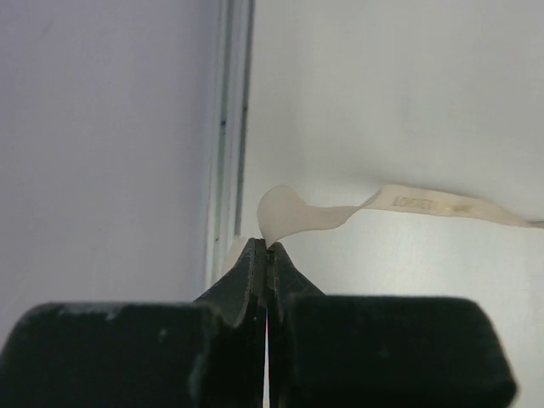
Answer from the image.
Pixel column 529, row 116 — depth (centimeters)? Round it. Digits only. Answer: 33
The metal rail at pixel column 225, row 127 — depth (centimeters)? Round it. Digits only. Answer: 42
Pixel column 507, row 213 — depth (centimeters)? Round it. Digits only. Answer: 34
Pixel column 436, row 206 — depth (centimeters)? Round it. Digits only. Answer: 36
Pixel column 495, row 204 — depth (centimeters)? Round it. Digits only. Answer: 35
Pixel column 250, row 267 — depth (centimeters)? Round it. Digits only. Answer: 11
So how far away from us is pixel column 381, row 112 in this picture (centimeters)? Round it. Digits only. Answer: 36
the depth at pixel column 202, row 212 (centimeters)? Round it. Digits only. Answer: 43
